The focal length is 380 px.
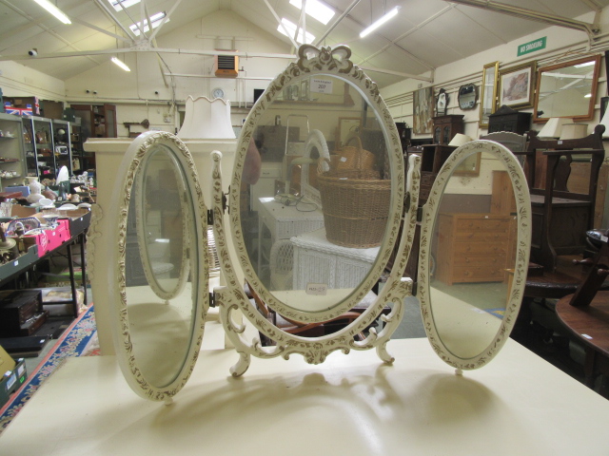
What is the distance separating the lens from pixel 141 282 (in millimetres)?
724

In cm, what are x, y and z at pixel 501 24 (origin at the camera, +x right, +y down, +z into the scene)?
(204, -210, 387)

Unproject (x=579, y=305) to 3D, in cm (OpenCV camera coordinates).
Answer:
(112, 32, 153)

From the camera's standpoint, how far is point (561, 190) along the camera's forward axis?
2.37 meters

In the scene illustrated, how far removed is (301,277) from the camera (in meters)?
0.88

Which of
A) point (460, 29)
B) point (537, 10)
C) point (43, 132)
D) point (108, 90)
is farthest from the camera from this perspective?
point (108, 90)

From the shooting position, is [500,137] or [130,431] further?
[500,137]

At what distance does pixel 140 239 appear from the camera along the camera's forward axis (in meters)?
0.73

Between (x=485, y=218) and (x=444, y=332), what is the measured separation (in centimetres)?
31

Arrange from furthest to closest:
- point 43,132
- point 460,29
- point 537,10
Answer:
point 43,132 → point 460,29 → point 537,10

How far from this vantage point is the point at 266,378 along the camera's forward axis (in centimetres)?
91

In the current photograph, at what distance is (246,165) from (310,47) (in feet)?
0.87

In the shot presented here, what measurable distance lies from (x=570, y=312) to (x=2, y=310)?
10.2 feet

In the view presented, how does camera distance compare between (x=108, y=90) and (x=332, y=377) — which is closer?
(x=332, y=377)

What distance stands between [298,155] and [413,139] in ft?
19.6

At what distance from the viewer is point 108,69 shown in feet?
27.2

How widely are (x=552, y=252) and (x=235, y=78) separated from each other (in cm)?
791

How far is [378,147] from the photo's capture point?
85 cm

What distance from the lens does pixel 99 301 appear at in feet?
3.28

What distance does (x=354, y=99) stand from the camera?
0.81 metres

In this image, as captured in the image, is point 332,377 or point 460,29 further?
point 460,29

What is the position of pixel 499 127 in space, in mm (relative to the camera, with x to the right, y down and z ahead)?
(2014, -1039, 3889)

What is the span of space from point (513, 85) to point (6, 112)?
19.8ft
